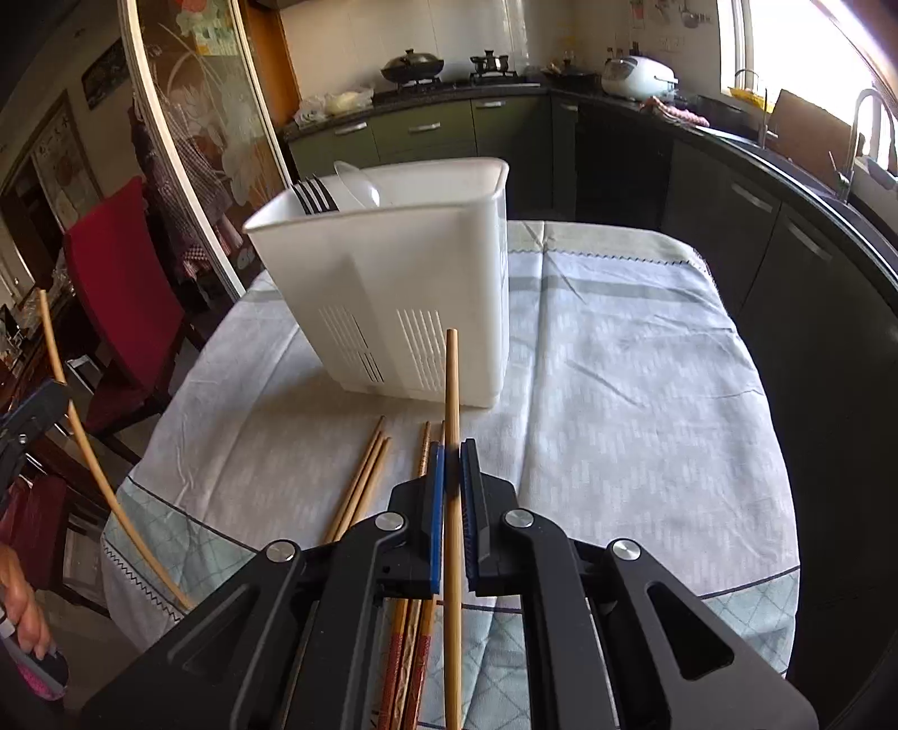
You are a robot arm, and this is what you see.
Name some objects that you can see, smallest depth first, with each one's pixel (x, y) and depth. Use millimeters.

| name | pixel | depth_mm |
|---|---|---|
| white plastic basket | [375, 293] | 176 |
| clear plastic spoon | [360, 186] | 184 |

